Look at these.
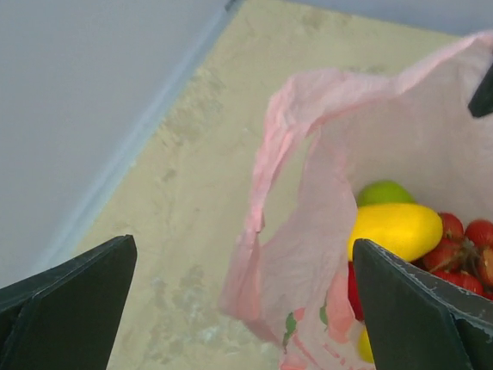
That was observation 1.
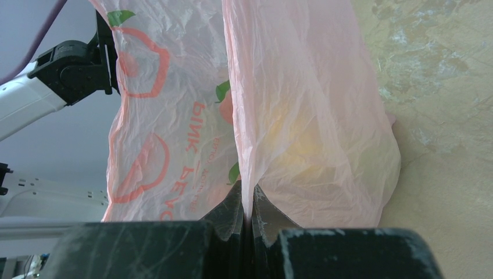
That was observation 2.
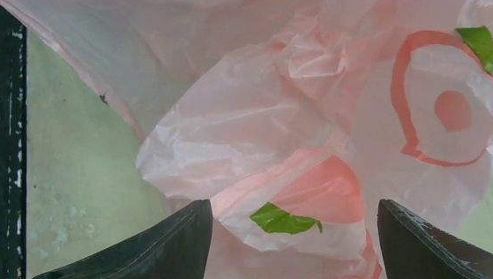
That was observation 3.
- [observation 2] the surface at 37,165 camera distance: 67.3 cm
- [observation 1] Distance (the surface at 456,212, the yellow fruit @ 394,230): 9.0 cm
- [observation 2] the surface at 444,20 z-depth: 28.2 cm
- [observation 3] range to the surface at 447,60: 13.8 cm
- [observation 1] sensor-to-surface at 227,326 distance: 45.7 cm
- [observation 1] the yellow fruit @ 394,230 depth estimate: 36.1 cm
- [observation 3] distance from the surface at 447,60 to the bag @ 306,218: 8.6 cm
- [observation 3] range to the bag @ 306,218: 16.3 cm
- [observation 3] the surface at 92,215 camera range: 40.2 cm
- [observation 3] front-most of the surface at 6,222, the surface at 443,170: The surface at 443,170
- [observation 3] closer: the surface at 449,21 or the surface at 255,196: The surface at 449,21
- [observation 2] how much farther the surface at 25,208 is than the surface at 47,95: 8.5 cm
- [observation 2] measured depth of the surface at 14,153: 63.2 cm
